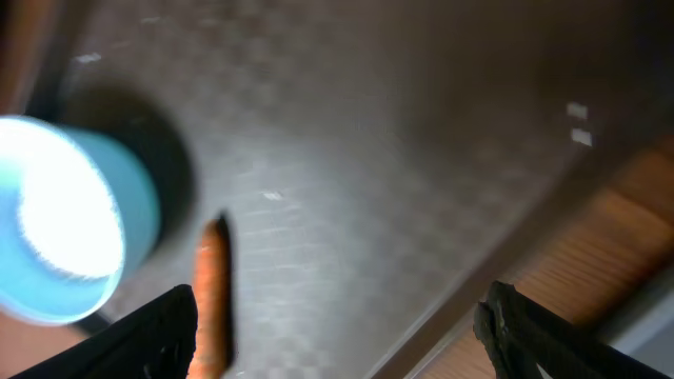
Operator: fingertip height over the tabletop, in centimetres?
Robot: 10.9
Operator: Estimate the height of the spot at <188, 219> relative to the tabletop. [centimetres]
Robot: 0.0
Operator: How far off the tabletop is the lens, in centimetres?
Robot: 19.3
